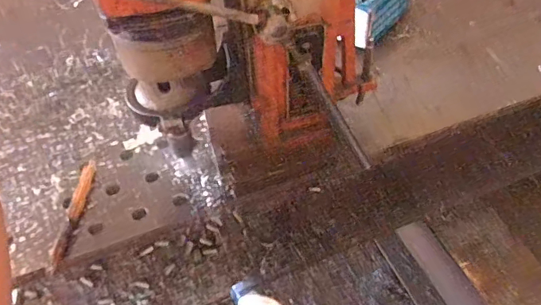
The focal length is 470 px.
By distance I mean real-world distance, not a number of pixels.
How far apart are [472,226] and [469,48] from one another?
1.425 ft

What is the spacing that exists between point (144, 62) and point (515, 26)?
95.2 cm

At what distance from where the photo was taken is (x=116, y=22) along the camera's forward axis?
0.565m

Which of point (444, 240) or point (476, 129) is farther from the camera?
point (444, 240)

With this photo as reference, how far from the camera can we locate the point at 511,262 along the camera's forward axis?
109.8cm

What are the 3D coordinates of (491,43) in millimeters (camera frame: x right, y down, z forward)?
(523, -258, 1043)

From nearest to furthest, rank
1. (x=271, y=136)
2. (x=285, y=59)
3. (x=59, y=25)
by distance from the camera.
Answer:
(x=285, y=59) < (x=271, y=136) < (x=59, y=25)

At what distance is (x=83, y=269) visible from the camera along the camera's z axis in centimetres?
112.9

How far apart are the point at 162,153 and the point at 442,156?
64.6 cm

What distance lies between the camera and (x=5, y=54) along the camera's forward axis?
3.488 feet

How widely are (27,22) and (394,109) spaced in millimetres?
863

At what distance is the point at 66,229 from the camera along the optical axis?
804 millimetres

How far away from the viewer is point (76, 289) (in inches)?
43.78

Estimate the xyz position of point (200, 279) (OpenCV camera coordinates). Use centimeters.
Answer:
(-15.6, 28.8, 111.8)

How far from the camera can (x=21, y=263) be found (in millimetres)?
779

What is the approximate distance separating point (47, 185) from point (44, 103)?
0.647ft

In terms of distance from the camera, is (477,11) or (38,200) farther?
(477,11)

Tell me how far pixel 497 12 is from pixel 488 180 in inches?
17.88

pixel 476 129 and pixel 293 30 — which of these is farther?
pixel 476 129

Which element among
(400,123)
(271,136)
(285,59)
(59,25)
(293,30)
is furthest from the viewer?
(59,25)

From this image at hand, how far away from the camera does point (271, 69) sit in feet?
2.284

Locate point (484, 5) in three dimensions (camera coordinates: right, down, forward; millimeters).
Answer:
(568, -389, 1165)

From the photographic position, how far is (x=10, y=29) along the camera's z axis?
1114 mm
